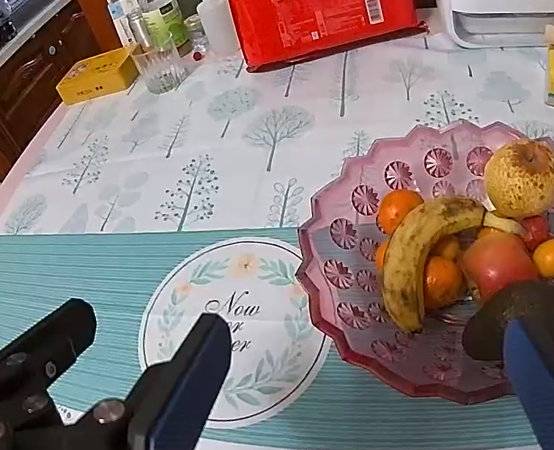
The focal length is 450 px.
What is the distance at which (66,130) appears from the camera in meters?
0.791

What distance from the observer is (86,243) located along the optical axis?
0.563 metres

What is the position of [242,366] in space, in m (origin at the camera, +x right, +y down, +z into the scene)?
(-0.035, 0.128, 0.394)

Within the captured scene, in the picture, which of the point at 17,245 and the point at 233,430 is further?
the point at 17,245

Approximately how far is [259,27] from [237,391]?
0.525 metres

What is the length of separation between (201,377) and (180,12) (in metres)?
0.841

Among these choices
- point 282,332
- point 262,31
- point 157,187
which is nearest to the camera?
point 282,332

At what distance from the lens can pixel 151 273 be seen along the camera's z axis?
1.625 ft

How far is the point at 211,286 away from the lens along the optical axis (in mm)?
461

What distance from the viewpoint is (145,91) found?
0.786m

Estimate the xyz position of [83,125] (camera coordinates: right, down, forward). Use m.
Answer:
(-0.374, -0.178, 0.778)

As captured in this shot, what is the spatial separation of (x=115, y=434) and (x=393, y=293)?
0.908ft

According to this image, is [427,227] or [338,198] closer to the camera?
[427,227]

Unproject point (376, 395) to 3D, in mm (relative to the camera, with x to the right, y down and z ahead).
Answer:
(76, 140, 340)

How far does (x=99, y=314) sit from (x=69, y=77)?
0.600m

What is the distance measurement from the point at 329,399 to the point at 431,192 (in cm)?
22.1

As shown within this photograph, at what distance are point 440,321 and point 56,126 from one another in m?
0.800

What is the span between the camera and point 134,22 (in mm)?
816

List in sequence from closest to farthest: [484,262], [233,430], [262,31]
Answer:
[484,262] → [233,430] → [262,31]

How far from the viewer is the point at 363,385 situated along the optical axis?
1.147 ft

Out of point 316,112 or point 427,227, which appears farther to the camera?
point 316,112

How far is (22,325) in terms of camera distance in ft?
1.664

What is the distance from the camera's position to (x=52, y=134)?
80.1 centimetres
